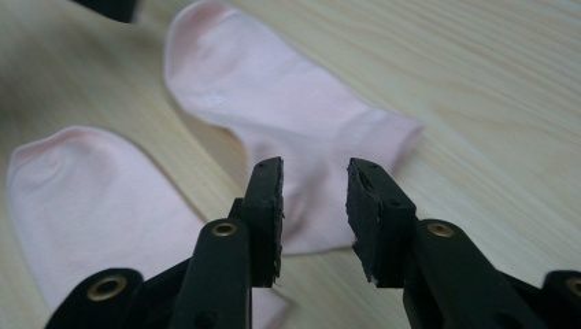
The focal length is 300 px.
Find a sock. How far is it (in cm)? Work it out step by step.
Pixel: (102, 215)
Endpoints: (18, 239), (166, 179)
Size in pixels = √((166 − 18)² + (239 − 179)²) = 160 px
Real size ≈ 8.2 cm
Distance from the camera = focal length × real size / size in pixels = 300 × 8.2 / 160 = 15.4 cm
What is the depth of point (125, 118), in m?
0.180
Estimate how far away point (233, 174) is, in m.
0.158
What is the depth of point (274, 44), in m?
0.193
